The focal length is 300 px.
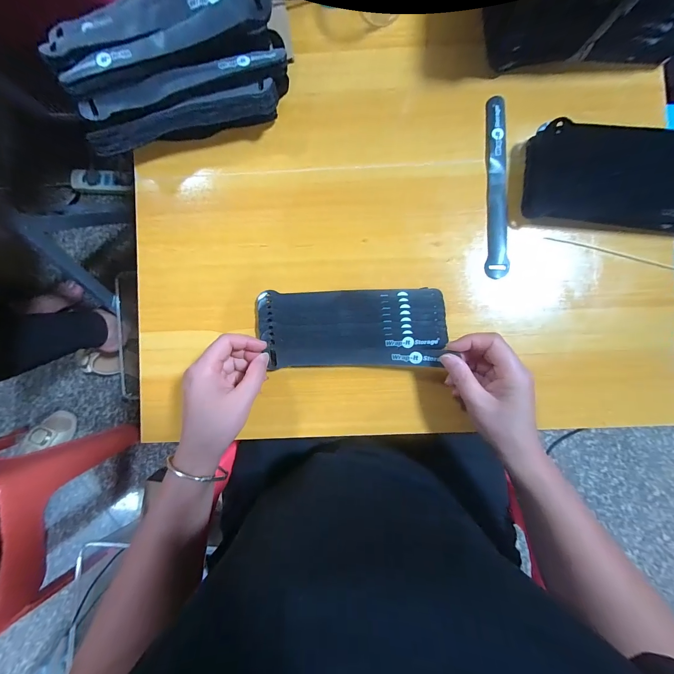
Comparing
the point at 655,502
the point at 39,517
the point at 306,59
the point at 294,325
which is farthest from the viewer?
the point at 655,502

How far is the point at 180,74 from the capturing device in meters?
0.307

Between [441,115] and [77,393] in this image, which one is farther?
[77,393]

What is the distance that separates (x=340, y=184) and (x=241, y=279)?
154 mm

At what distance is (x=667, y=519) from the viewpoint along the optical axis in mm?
920

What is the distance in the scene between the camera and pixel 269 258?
34.1 cm

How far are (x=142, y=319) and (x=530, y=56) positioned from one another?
53.5cm

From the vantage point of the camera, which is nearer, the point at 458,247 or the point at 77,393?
the point at 458,247

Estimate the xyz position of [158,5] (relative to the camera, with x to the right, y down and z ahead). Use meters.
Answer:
(-0.175, -0.326, 0.298)

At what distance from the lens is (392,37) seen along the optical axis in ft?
1.202

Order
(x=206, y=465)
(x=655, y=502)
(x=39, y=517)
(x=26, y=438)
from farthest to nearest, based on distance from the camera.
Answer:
1. (x=655, y=502)
2. (x=26, y=438)
3. (x=39, y=517)
4. (x=206, y=465)

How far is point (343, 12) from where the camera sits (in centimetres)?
37.3

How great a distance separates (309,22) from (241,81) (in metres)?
0.147

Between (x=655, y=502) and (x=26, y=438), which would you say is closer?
(x=26, y=438)

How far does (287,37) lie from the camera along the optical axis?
0.366 metres

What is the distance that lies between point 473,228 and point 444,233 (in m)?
0.034

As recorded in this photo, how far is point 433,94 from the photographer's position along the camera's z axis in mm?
359

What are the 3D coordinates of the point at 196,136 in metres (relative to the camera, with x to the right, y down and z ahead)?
(-0.159, -0.228, 0.345)

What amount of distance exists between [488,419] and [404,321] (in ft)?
0.406

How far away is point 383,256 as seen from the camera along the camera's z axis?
342 mm

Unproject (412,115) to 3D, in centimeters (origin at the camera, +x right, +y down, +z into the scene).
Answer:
(9.0, -26.4, 36.2)

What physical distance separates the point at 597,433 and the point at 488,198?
0.869 meters

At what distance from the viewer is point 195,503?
0.870 ft
